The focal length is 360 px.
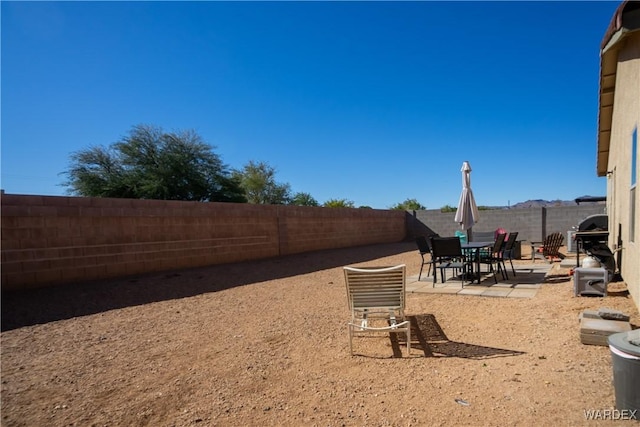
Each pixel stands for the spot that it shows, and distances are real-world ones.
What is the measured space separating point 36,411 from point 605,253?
7468 millimetres

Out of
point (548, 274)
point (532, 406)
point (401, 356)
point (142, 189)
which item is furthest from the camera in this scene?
point (142, 189)

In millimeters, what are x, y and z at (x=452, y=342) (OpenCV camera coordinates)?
(1447, 1409, 3943)

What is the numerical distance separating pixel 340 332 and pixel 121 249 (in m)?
5.81

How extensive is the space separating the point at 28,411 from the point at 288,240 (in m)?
10.3

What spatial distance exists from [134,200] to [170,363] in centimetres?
566

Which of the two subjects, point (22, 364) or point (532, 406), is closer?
point (532, 406)

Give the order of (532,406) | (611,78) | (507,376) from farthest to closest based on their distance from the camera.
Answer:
(611,78) > (507,376) > (532,406)

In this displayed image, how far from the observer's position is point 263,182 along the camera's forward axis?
33562mm

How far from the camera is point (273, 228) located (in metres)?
12.3

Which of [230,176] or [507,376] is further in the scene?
[230,176]

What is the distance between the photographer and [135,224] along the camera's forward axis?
26.9 ft

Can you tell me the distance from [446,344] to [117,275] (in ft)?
22.9

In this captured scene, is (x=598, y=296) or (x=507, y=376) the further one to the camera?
(x=598, y=296)

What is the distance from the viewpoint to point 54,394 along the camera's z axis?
301 cm

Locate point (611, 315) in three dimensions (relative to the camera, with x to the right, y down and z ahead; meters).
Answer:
(2.89, 1.01, 3.57)

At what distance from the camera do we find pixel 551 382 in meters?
2.77

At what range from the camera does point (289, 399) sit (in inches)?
110

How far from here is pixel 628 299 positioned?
479cm

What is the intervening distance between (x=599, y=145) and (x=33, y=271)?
41.2ft

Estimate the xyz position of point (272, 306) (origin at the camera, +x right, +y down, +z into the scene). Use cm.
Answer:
(-79, 155, 602)

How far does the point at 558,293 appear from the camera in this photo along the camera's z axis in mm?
5660

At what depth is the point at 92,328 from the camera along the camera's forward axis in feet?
16.1
